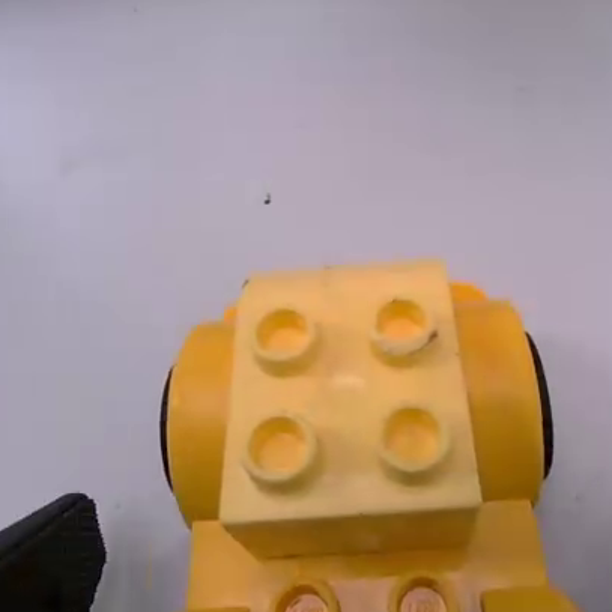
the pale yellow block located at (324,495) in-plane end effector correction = 0.6 cm left, 2.2 cm up
